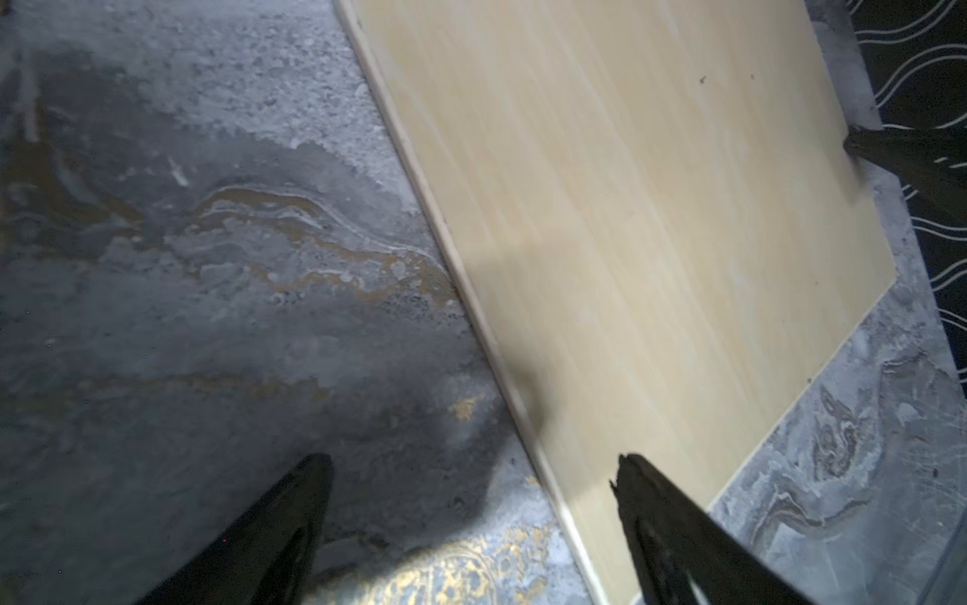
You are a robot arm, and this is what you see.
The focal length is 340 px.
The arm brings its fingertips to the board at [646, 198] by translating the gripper 3 in to the right, 2 in up and 4 in forward.
